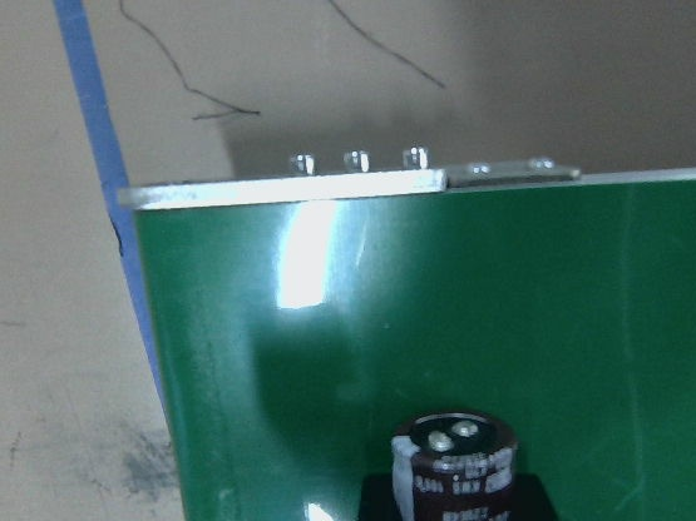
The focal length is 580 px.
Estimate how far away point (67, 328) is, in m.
0.223
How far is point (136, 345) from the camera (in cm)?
22.4
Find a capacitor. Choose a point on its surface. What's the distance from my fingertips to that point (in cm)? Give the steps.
Where the fingertips would meet: pixel (449, 510), depth ≈ 16.0 cm
Capacitor: pixel (460, 497), depth ≈ 13.2 cm
Forward = object depth - fingertip depth = 13.2 - 16.0 = -2.8 cm
Right of the fingertips ≈ 0.0 cm
Down from the fingertips ≈ -1.3 cm
Straight-line distance = sqrt(forward^2 + right^2 + down^2) = sqrt((-2.8)^2 + 0.0^2 + (-1.3)^2) = 3.1 cm
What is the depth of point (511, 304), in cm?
15.0
